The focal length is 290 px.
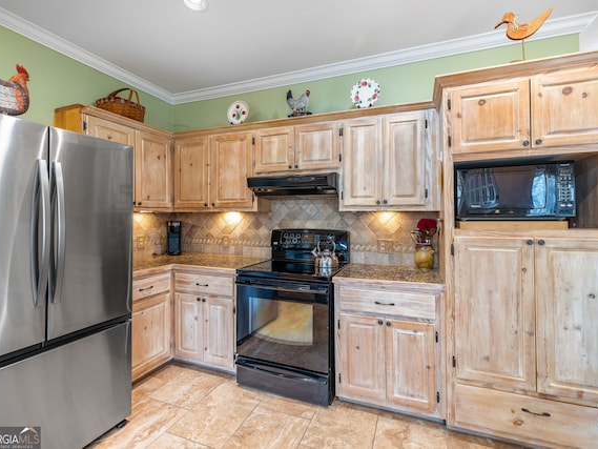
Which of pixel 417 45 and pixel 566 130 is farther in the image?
pixel 417 45

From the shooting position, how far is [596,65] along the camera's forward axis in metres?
1.54

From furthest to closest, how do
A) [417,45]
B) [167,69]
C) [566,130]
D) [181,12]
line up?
[167,69]
[417,45]
[181,12]
[566,130]

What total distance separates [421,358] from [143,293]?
2241mm

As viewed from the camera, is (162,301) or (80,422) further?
(162,301)

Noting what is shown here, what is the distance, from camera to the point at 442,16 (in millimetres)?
2093

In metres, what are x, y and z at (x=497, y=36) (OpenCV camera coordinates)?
(1.60, -1.51, 2.28)

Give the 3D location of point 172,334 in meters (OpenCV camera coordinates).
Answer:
(-1.19, 1.05, 2.82)

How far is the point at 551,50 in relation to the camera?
2.22m

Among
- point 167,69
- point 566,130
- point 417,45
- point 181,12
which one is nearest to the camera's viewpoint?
point 566,130

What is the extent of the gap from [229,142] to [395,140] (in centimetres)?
160

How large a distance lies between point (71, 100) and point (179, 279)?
1810 mm

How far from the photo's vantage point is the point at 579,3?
1.92 metres

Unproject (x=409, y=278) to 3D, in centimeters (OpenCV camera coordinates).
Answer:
(80, 39, 208)

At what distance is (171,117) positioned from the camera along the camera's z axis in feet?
11.9

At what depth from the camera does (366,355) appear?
2.10 metres

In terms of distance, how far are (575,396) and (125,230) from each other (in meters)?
2.88

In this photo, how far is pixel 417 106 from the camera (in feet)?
7.46

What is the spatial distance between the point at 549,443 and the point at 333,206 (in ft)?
7.18

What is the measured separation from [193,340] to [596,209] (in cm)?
320

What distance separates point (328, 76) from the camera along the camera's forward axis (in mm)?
2871

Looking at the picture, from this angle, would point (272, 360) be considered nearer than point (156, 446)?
No

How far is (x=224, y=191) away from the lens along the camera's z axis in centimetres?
298
